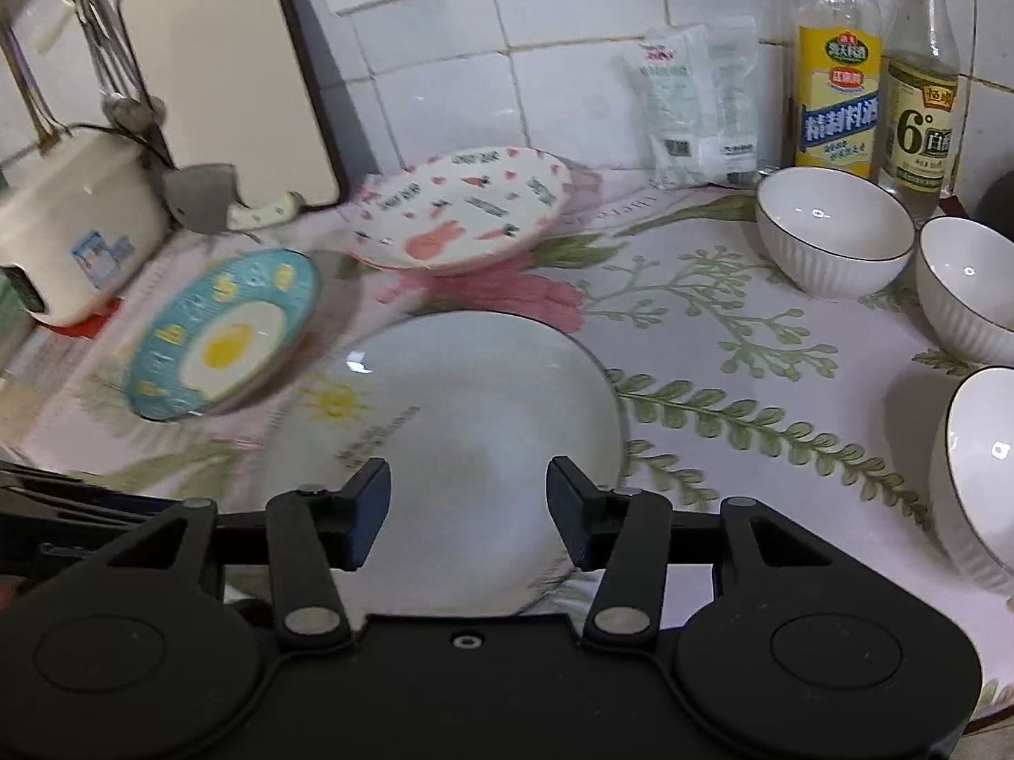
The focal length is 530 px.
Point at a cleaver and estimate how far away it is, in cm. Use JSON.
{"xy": [215, 196], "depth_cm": 58.6}
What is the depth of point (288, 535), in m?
0.079
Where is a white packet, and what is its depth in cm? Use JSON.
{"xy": [692, 105], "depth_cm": 36.4}
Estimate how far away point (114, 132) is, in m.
0.521
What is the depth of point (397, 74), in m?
0.472
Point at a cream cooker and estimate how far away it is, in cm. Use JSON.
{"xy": [67, 217], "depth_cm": 48.7}
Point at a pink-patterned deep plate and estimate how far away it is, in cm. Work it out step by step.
Pixel: (468, 210)
Edges: (352, 237), (575, 184)
Size in pixels = √((575 - 352)² + (237 - 184)²) = 229 px
True size ≈ 19.5 cm
Depth = focal length · true size / size in pixels = 530 · 19.5 / 229 = 45.1 cm
